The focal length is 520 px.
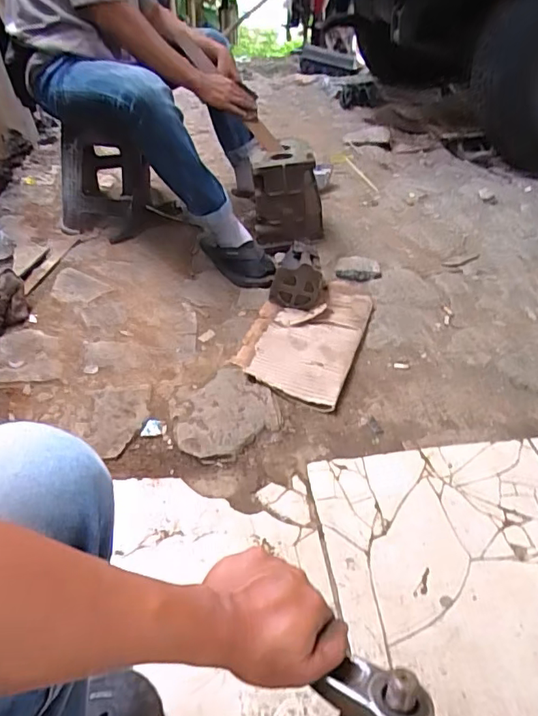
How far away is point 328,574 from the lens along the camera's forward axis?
0.738m

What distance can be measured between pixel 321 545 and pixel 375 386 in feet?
1.177

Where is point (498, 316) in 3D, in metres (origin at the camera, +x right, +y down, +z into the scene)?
(0.529, -0.096, 1.201)

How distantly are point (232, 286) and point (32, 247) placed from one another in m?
0.526

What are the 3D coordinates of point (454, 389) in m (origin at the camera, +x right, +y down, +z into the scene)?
(0.361, 0.061, 1.019)

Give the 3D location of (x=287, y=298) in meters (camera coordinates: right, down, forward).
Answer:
(0.044, -0.137, 1.200)

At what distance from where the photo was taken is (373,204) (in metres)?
1.667

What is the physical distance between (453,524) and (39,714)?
61.0 cm

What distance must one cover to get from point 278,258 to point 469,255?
0.517 meters

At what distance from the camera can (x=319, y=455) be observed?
0.897 m

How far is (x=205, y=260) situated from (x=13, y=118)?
3.364ft

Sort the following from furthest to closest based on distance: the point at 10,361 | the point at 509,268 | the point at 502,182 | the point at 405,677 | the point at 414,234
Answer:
the point at 502,182 → the point at 414,234 → the point at 509,268 → the point at 10,361 → the point at 405,677

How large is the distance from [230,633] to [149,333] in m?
0.830

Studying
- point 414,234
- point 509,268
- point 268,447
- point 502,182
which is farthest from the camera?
point 502,182

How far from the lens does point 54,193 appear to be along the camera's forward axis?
161.6 cm

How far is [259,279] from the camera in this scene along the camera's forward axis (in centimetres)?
125.8

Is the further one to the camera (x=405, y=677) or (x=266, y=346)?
(x=266, y=346)

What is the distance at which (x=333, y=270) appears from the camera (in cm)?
134.1

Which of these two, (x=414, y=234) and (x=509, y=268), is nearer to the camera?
(x=509, y=268)

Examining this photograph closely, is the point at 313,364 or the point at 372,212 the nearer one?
the point at 313,364

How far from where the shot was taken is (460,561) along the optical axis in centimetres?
74.8

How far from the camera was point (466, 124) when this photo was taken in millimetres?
1909

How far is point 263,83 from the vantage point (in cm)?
254.7
